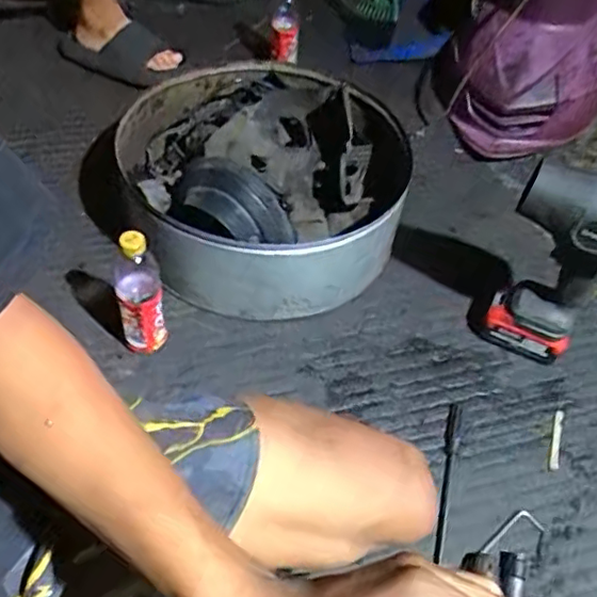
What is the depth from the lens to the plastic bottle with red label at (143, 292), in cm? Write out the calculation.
Opposite edges: (125, 230), (150, 353)
True size parallel to the image plane ≈ 15.8 cm
Size in the image = √((150 − 125)² + (353 − 230)²) = 126 px
Focal length ≈ 630 px
Distance from the camera = focal length × true size ÷ size in the image = 630 × 15.8 ÷ 126 = 79.0 cm
